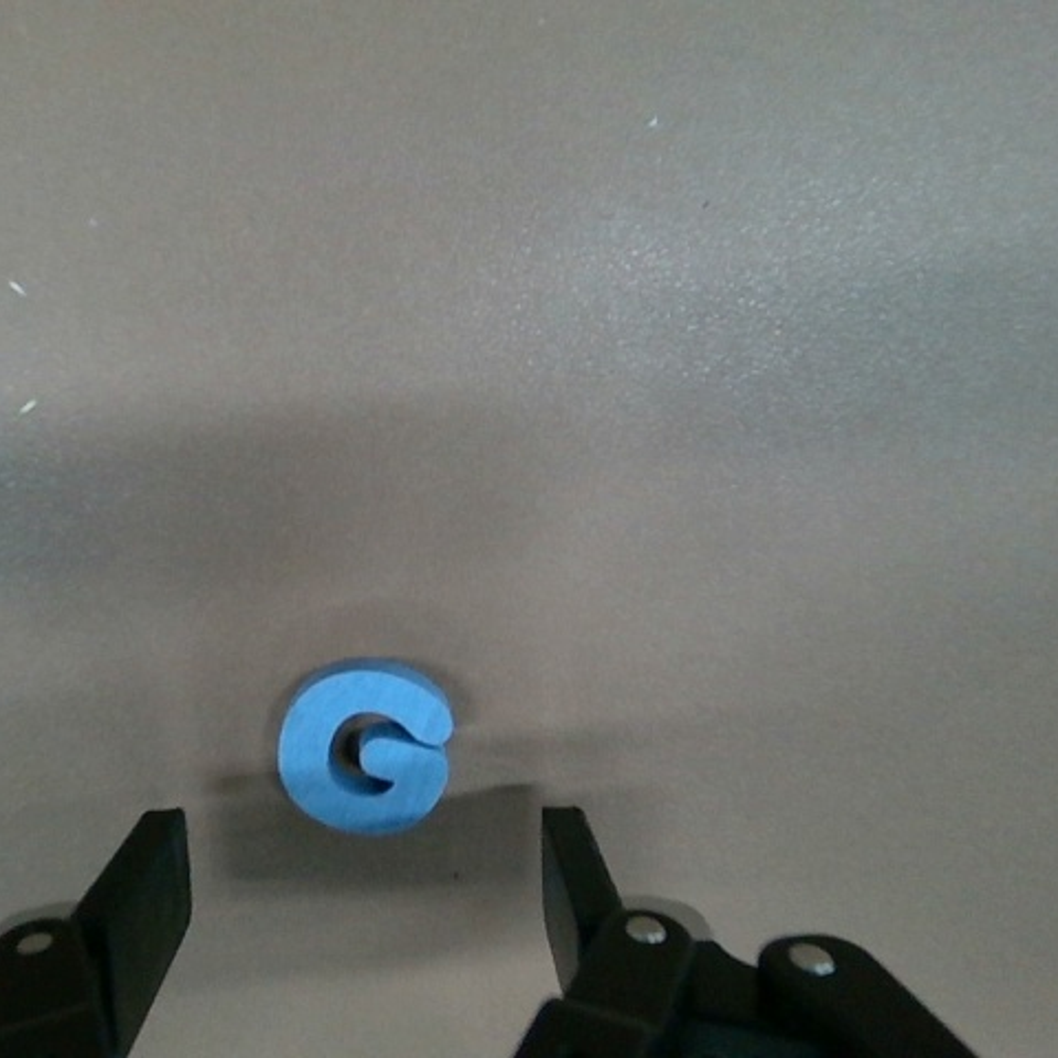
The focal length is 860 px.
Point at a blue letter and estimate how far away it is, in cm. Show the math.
Location: (362, 752)
Edges: (277, 736), (446, 756)
Size in pixels = sqrt((446 - 277)^2 + (756 - 736)^2) = 170 px
Real size ≈ 3.0 cm
Distance = focal length * real size / size in pixels = 860 * 3.0 / 170 = 15.2 cm
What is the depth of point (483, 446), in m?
0.152
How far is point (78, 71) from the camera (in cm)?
14.2
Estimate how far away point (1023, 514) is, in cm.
15.4
